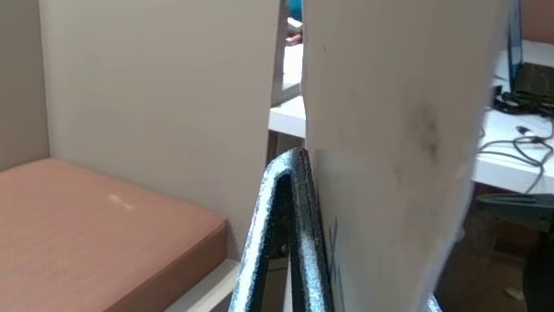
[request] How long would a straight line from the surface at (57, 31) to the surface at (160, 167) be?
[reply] approx 0.316 meters
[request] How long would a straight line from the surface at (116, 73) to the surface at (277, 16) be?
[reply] approx 0.341 meters
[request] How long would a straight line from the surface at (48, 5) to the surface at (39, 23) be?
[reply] approx 0.041 meters
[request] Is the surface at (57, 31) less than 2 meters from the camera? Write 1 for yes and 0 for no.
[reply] 1
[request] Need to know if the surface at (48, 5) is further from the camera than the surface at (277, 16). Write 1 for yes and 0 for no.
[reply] 1
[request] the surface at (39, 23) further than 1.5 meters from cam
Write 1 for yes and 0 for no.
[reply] 0
